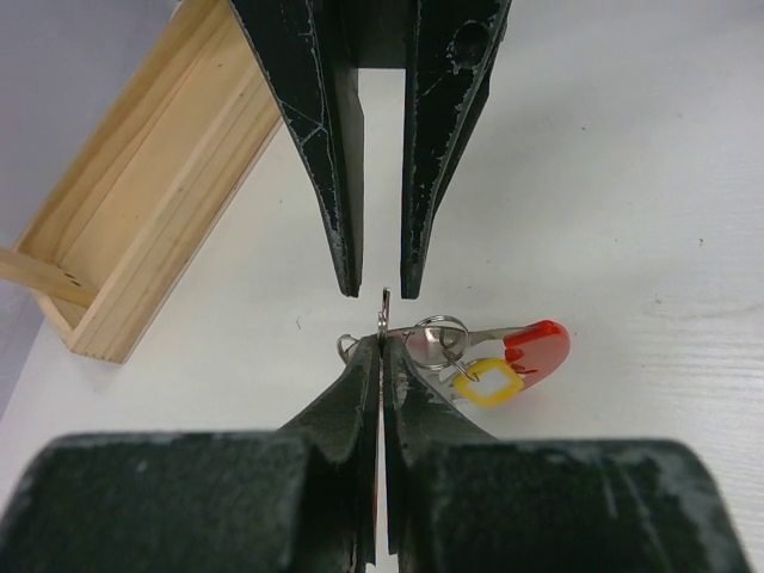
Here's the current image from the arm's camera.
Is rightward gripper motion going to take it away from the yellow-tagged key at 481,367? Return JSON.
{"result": false}
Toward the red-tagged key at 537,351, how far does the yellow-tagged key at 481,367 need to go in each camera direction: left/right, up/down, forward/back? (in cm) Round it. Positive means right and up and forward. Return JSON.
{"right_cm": 2, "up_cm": 1, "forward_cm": 0}
